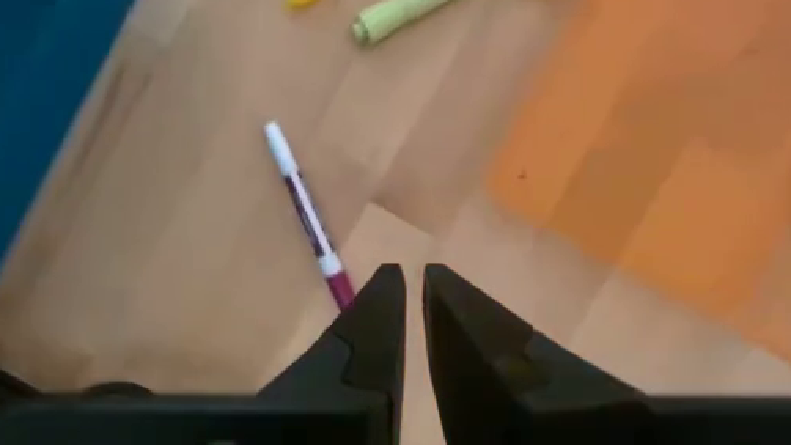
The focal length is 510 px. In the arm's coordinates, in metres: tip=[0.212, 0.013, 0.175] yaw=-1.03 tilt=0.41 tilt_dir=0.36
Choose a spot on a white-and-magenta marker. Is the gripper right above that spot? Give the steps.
White-and-magenta marker: at (305, 217)
Going straight down, the gripper lands at: (353, 250)
Offset right in the picture: about -0.027 m
Offset up in the picture: about 0.019 m
Picture right, in the arm's axes = (cos(yaw), sin(yaw)) = (cos(-1.03), sin(-1.03)) = (0.515, -0.857)
Picture up, in the arm's axes = (-sin(yaw), cos(yaw)) = (0.857, 0.515)
Move = offset right * picture right + offset up * picture up = -0.027 * (0.515, -0.857) + 0.019 * (0.857, 0.515) = (0.002, 0.033) m
Goal = tip + move = (0.212, 0.013) + (0.002, 0.033) = (0.214, 0.046) m
Length of the move = sqrt(0.002^2 + 0.033^2) = 0.033 m
Lined up (within 0.02 m)? 0.033 >= 0.02, so no
